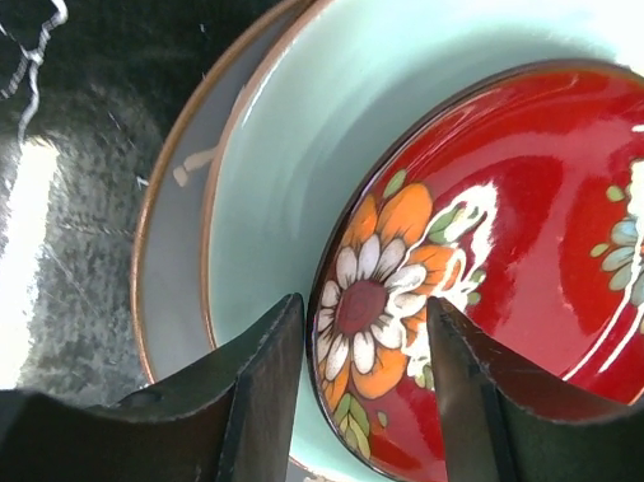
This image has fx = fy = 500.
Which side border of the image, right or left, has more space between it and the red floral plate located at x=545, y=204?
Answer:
Left
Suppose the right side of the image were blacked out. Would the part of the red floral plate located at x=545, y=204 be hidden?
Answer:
Yes
